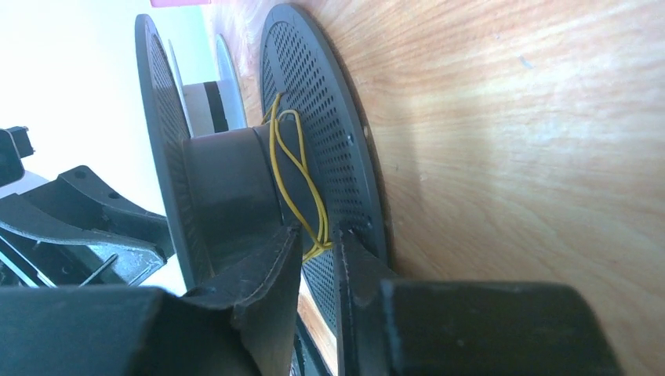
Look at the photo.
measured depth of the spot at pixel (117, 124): 650 millimetres
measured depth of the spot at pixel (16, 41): 580 millimetres
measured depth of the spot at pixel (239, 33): 312 millimetres
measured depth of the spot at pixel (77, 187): 247 millimetres
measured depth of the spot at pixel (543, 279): 64 millimetres
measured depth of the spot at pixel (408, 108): 93 millimetres
